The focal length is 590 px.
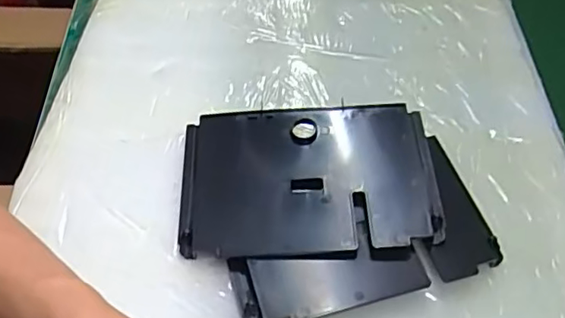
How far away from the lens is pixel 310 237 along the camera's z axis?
39.7 centimetres

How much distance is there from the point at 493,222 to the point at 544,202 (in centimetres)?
3.9

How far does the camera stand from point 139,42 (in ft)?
1.822

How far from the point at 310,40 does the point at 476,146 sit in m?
0.184

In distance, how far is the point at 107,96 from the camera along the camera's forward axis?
0.512 metres

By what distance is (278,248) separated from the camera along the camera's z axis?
39.8 centimetres

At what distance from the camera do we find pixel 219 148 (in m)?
0.453

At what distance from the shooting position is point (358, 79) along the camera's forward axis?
1.708ft

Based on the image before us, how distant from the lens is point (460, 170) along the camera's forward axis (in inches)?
18.05

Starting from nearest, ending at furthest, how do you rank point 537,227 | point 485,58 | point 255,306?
1. point 255,306
2. point 537,227
3. point 485,58

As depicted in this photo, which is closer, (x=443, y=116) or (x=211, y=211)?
(x=211, y=211)

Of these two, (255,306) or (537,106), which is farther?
(537,106)

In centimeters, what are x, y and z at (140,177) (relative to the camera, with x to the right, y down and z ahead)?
(-10.9, 1.4, 45.6)

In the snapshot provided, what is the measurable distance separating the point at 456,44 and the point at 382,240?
0.235 meters

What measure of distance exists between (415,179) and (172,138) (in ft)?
0.643

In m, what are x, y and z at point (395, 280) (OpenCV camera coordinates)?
(0.075, 0.080, 0.392)

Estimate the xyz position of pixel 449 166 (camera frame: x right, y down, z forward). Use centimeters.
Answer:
(13.1, 0.6, 46.3)

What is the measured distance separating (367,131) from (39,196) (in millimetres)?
254

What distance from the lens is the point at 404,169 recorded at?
0.429 meters

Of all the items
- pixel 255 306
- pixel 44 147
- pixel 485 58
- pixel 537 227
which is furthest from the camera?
pixel 485 58

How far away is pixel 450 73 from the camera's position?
20.53 inches

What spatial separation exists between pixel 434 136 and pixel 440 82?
63 millimetres

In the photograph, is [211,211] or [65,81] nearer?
[211,211]
